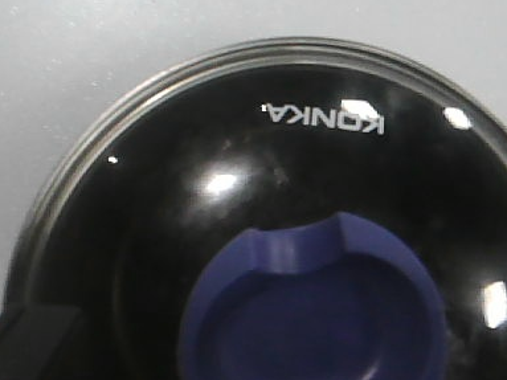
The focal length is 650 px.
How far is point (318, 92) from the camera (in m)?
0.195
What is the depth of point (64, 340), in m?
0.099
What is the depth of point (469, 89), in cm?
29.3
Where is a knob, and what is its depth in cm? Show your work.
Location: (306, 358)
Edges: (179, 371), (446, 324)
Span in the image = √((446 - 179)² + (371 - 324)²) = 271 px
Physical span ≈ 6.0 cm
Depth = focal length × physical span / span in the image = 650 × 6.0 / 271 = 14.4 cm
